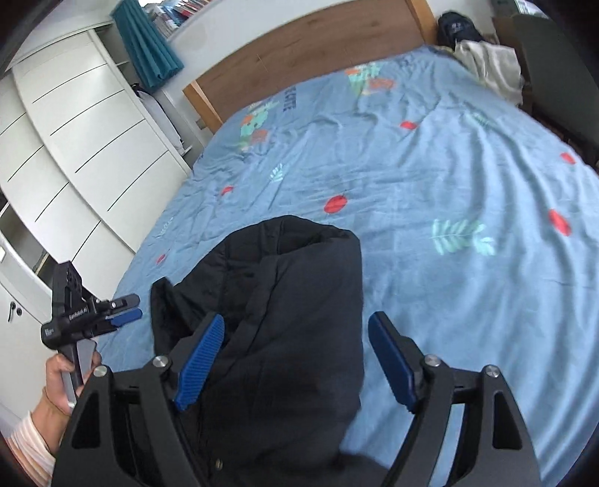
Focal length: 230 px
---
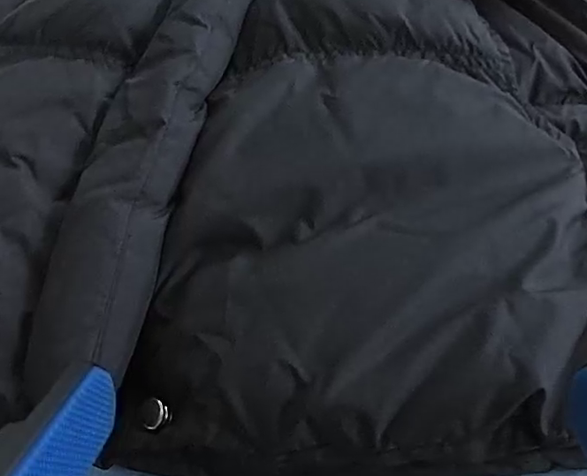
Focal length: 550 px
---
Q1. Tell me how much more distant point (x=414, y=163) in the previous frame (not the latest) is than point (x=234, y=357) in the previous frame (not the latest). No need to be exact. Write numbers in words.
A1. Nineteen centimetres.

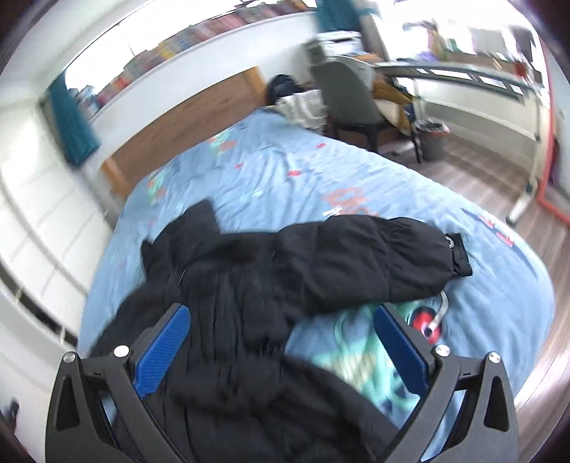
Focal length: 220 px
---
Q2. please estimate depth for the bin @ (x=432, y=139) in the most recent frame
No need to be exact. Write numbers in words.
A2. One hundred fifteen centimetres.

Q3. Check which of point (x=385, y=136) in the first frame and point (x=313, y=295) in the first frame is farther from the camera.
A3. Point (x=385, y=136) in the first frame.

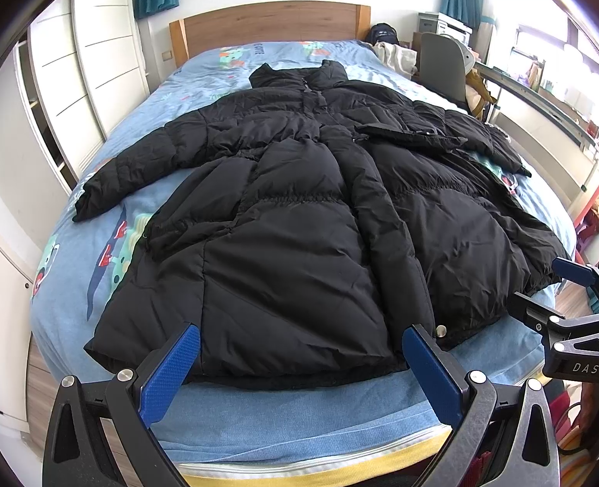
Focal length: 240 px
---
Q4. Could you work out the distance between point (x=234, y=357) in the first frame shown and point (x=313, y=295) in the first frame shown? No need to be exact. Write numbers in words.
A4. Seven centimetres.

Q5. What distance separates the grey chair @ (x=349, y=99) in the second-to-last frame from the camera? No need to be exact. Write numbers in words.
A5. One hundred five centimetres.

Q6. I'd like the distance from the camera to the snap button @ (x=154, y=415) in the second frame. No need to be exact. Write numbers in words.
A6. Eighteen centimetres.

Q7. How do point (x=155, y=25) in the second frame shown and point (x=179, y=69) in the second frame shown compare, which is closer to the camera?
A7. Point (x=179, y=69) in the second frame shown.

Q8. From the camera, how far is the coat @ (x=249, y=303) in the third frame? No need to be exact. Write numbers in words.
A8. Thirty-six centimetres.

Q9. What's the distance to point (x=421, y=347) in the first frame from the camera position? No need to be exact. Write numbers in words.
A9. Eighteen centimetres.

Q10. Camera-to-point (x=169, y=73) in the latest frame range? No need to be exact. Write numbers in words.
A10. One hundred forty-one centimetres.

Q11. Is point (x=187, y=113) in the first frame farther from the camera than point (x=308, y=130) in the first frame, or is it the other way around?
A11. Point (x=187, y=113) in the first frame.

